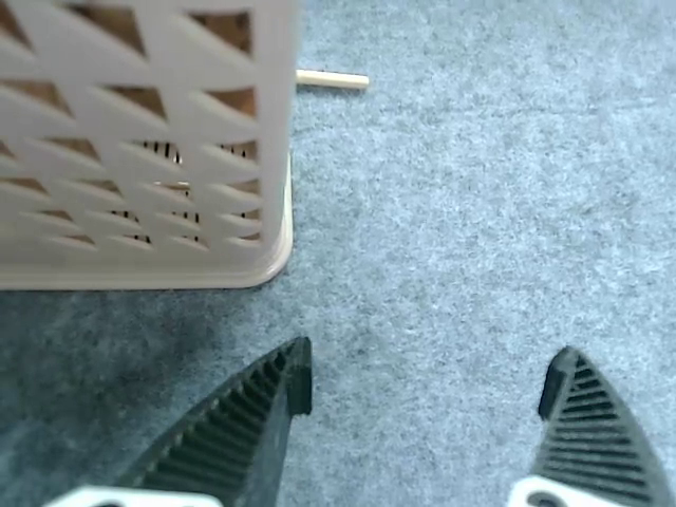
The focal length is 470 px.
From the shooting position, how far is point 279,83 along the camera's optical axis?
0.084 meters

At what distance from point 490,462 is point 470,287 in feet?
0.202

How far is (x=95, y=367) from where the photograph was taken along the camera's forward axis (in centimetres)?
15.2

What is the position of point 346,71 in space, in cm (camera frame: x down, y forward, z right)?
(-8.2, 21.5, -0.1)

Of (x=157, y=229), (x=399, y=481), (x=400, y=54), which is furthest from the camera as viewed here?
(x=400, y=54)

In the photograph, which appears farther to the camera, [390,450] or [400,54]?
[400,54]

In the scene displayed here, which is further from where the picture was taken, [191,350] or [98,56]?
[191,350]

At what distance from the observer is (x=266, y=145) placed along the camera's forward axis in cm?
9.9

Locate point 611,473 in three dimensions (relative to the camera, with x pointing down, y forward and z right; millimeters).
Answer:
(39, 84, 46)

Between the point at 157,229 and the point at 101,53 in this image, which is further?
the point at 157,229

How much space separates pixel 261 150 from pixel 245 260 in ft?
0.204

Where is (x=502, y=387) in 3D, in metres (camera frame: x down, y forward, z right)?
(0.048, 0.172, 0.055)

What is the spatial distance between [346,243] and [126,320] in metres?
0.081

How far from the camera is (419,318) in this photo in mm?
176

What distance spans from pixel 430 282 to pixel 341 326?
3.9 cm

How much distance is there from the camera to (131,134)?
0.090m

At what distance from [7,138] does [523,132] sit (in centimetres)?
19.6

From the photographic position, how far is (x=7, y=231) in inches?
5.00

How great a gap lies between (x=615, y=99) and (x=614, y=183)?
0.050 metres

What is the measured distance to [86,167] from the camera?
0.100m

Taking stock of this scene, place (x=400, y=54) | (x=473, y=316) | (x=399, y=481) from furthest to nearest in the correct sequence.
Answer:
(x=400, y=54) > (x=473, y=316) > (x=399, y=481)

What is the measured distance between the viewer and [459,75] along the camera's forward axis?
225mm

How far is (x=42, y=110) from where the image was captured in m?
0.082
